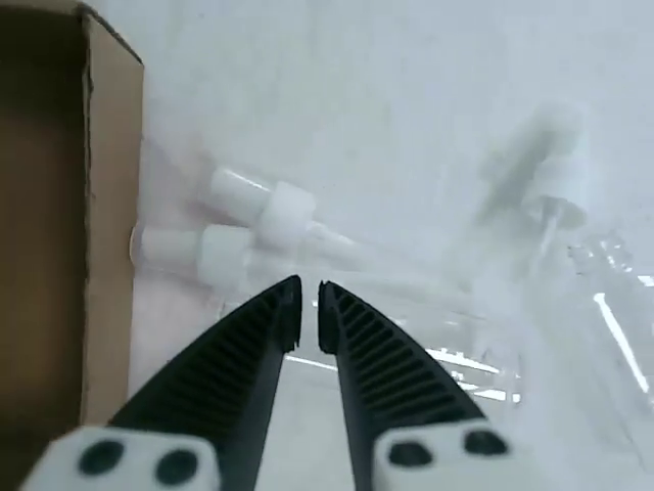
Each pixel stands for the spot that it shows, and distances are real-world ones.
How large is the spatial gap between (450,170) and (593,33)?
8.5cm

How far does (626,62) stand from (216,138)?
176mm

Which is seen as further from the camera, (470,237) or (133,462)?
(470,237)

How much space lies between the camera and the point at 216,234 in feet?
0.577

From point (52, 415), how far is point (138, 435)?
134 mm

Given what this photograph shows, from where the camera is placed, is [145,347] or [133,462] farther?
[145,347]

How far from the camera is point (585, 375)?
20.2 cm

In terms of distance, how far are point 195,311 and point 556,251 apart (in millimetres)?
151

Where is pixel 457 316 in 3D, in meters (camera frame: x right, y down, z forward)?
(0.051, 0.030, 0.193)

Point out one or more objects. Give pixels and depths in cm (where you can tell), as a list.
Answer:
- box wall [107, 215]: 15.0 cm
- clear bottles [603, 318]

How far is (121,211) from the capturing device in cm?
16.2

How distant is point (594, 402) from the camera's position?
20.2 centimetres

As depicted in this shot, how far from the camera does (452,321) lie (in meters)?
0.193

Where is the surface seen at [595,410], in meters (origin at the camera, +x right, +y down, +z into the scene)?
(0.113, 0.072, 0.202)

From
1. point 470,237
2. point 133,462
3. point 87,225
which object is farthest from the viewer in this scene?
point 470,237

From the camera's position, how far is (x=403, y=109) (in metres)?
0.189

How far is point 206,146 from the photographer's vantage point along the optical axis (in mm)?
183

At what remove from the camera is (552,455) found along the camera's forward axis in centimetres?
20.0
